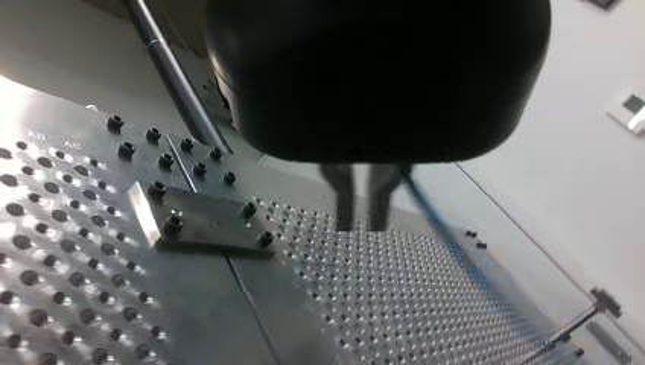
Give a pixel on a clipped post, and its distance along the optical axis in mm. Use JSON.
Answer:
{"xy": [601, 300], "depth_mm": 622}

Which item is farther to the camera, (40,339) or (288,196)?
(288,196)

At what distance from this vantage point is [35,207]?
0.224 metres

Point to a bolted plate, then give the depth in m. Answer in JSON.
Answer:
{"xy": [206, 221], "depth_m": 0.307}

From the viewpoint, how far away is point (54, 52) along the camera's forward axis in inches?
66.26

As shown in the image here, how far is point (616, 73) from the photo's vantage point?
141.9cm

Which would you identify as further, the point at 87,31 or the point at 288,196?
the point at 87,31

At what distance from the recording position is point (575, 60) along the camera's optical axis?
59.24 inches

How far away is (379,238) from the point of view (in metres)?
0.530

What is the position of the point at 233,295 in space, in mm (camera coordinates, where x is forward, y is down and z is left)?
(278, 59, 57)

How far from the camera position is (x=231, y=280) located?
0.945ft

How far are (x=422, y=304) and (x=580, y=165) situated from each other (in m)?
1.170

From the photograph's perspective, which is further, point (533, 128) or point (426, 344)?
point (533, 128)

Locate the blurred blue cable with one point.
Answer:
(464,257)

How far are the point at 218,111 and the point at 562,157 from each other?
151.9cm

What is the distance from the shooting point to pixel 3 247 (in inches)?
7.74

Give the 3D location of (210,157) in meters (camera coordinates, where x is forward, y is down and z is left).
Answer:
(0.389, -0.033, 0.098)

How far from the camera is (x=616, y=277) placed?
124.6cm

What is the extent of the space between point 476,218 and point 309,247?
1180 millimetres

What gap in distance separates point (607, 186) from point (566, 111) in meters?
0.281
